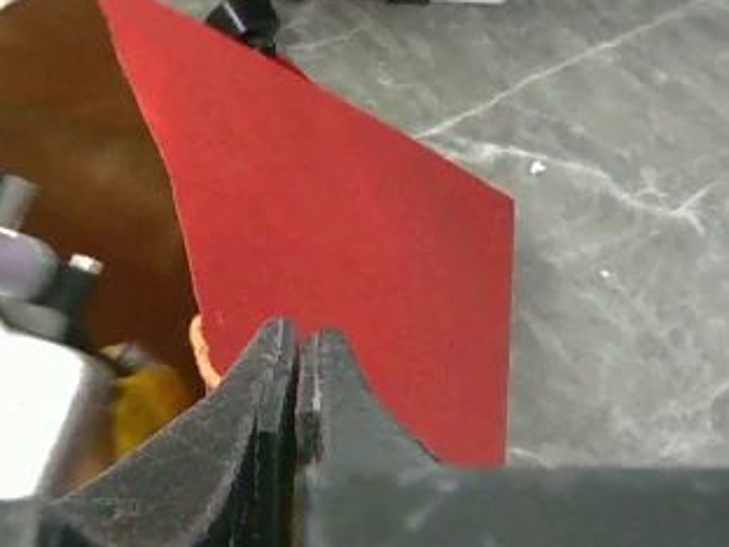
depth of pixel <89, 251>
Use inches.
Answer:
16.9 in
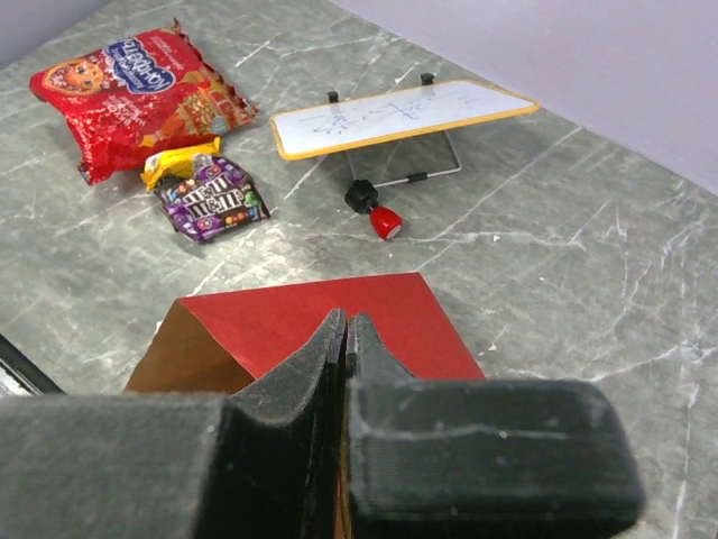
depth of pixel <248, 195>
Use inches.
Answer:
21.9 in
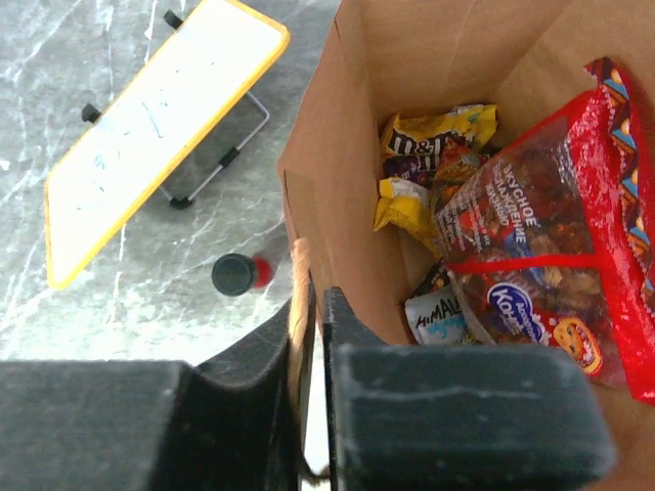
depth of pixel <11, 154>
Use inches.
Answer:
20.0 in
